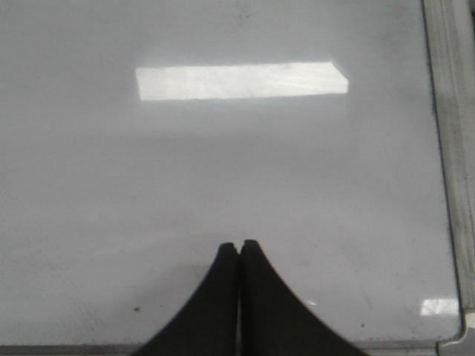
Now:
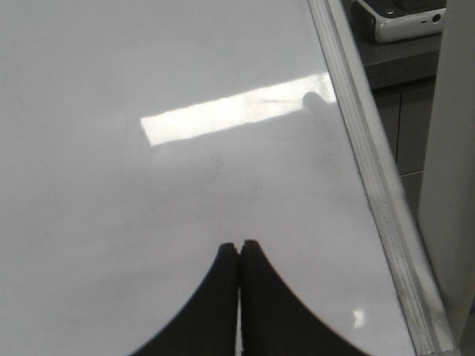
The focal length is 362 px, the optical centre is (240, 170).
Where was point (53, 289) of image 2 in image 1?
out of view
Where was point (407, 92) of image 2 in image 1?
hidden
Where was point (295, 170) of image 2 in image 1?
[345, 45]
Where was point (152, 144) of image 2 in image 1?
out of view
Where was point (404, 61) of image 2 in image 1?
hidden
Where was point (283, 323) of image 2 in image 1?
on the gripper
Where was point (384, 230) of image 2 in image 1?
[449, 141]
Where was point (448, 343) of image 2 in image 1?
out of view
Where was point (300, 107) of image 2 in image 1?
out of view
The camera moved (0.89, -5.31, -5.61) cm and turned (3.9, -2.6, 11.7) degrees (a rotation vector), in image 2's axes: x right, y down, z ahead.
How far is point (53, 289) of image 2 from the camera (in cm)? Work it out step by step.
Same point in image 1: out of view, so can't triangulate
Estimated depth ≈ 20.7 cm
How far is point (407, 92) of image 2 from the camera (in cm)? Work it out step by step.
Same point in image 1: hidden, so can't triangulate
Estimated depth ≈ 59.4 cm
